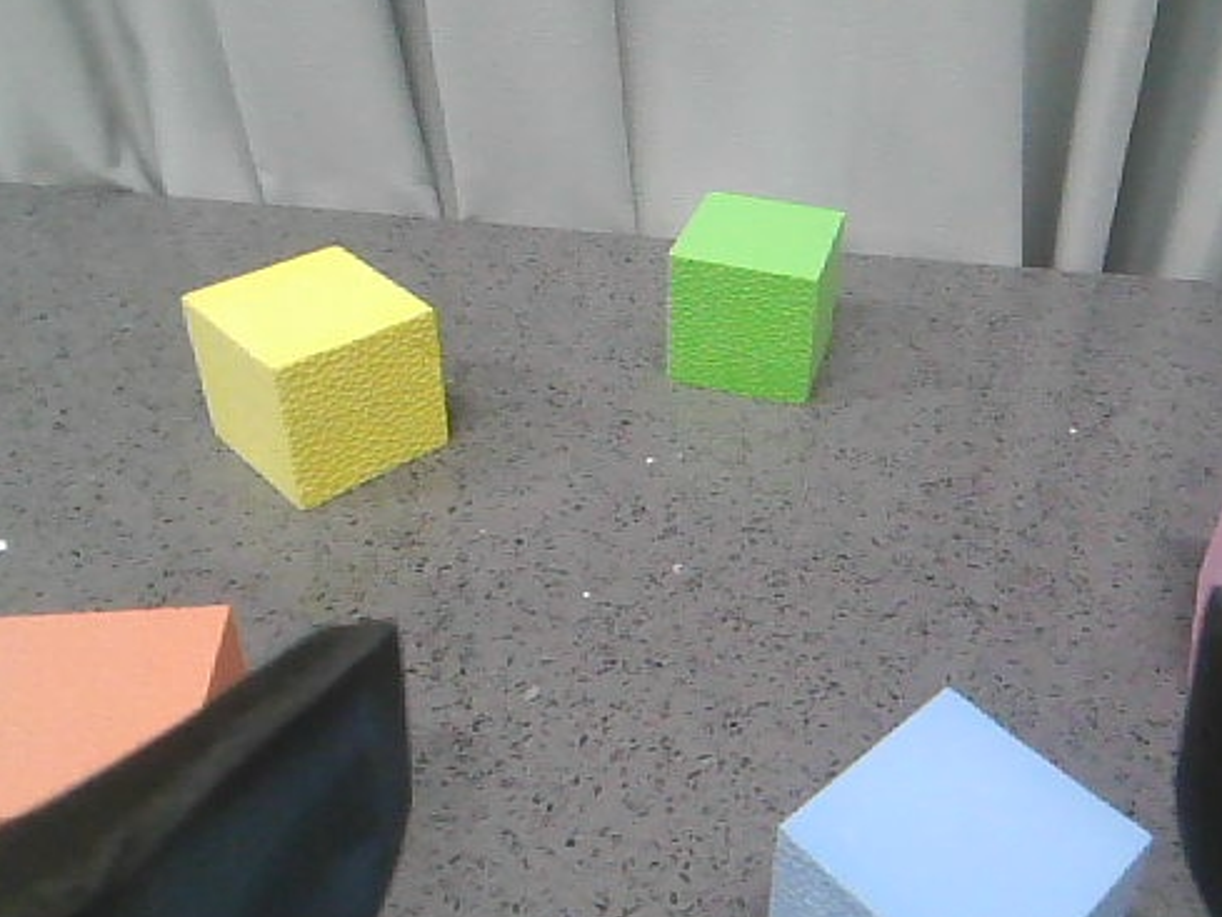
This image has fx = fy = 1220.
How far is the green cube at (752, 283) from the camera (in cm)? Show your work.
Physical size ≈ 8.1 cm
Endpoints: (734, 390), (766, 201)
Size in the image = √((766 − 734)² + (390 − 201)²) = 192 px
Distance = focal length × physical size ÷ size in the image = 1220 × 8.1 ÷ 192 = 51.5 cm
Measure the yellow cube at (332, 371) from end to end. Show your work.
Physical size ≈ 8.8 cm
Endpoints: (211, 412), (439, 337)
Size in the image = √((439 − 211)² + (412 − 337)²) = 240 px
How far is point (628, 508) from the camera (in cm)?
44.4
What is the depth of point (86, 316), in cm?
52.0
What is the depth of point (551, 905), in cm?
31.5
